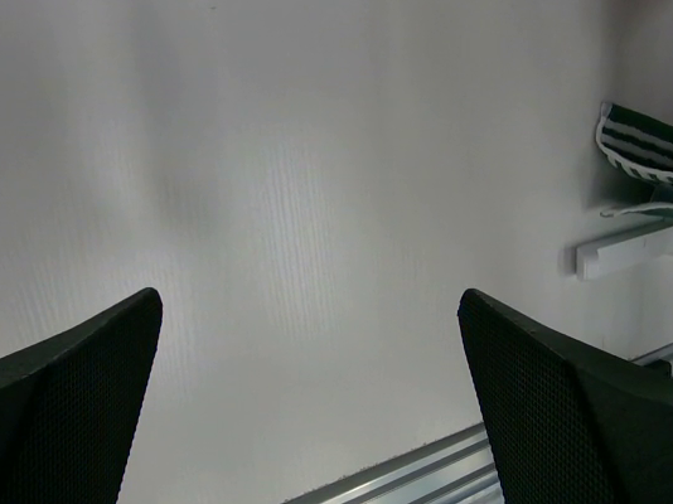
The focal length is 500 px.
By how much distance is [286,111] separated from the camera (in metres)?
0.330

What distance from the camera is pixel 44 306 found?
11.12 inches

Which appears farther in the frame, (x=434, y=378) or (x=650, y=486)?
(x=434, y=378)

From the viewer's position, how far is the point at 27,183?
267 millimetres

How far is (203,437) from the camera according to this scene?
343mm

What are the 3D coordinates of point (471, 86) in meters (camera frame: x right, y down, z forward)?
(0.109, -0.134, 0.399)

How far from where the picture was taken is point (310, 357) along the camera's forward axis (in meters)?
0.372

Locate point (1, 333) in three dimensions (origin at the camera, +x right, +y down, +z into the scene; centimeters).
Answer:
(-19.1, 4.7, 27.5)

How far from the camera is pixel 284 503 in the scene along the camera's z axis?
0.386m

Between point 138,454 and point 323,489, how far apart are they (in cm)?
15.4

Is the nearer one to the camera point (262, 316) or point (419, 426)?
point (262, 316)

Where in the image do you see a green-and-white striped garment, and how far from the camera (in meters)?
[659,158], 0.510 meters

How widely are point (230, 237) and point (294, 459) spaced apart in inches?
7.17

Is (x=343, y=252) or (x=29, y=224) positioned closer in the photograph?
(x=29, y=224)

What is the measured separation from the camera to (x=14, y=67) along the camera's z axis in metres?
0.255

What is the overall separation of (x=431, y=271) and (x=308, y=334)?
0.387 ft

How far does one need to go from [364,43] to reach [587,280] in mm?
335

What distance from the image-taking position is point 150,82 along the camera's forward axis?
0.288 metres
